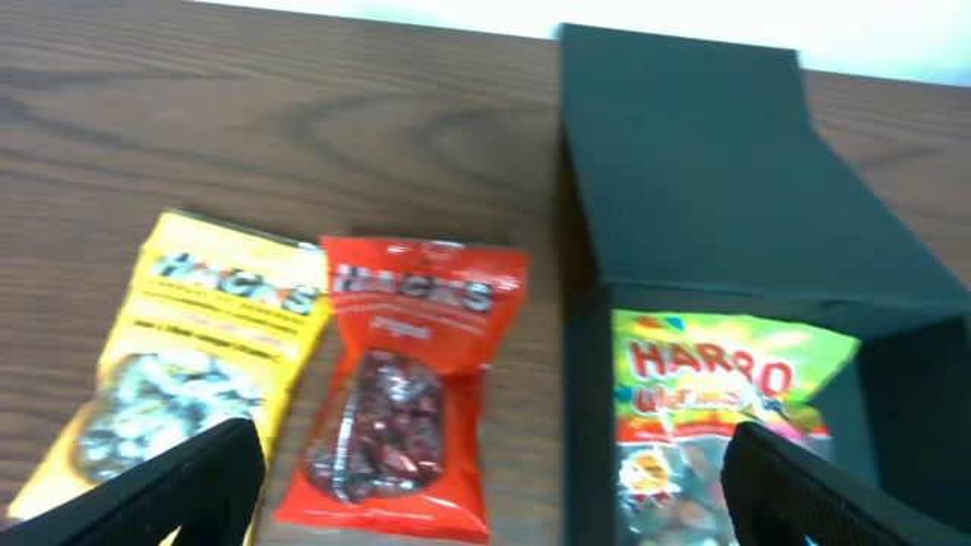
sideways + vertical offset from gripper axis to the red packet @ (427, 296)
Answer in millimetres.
33 mm to the left, 57 mm down.
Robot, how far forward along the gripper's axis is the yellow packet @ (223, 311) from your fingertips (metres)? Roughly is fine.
0.16 m.
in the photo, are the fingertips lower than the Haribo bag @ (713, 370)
Yep.
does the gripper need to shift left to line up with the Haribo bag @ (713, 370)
Nope.
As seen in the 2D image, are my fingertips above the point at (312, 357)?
Nope.
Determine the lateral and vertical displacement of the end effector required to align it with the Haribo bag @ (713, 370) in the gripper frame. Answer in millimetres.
130 mm to the right, 102 mm down.
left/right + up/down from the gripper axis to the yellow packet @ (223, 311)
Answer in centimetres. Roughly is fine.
14 cm to the left, 6 cm down.
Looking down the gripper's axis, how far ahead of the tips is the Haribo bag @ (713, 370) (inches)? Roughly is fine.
6 in.
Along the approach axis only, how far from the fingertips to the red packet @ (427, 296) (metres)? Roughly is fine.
0.17 m.
